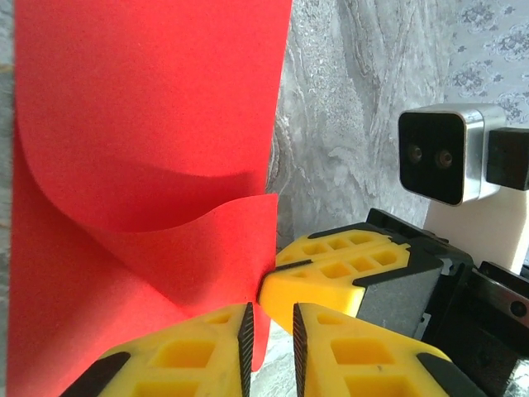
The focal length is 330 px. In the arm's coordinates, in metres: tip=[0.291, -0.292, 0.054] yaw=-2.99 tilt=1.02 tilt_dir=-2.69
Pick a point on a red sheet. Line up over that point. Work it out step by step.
Red sheet: pixel (144, 217)
Spot straight below the gripper: (189, 290)
Offset right in the picture ≈ -0.011 m
Offset up in the picture ≈ 0.027 m
Picture right, in the arm's axes = (cos(yaw), sin(yaw)) = (cos(-2.99), sin(-2.99)) = (-0.989, -0.151)
Picture up, in the arm's axes = (-sin(yaw), cos(yaw)) = (0.151, -0.989)
Move = offset right * picture right + offset up * picture up = -0.011 * (-0.989, -0.151) + 0.027 * (0.151, -0.989) = (0.015, -0.025) m
New position = tip + move = (0.291, -0.292) + (0.015, -0.025) = (0.306, -0.317) m
Distance to move = sqrt(0.015^2 + (-0.025)^2) = 0.029 m
Lined up already (within 0.02 m)? 0.029 >= 0.02, so no
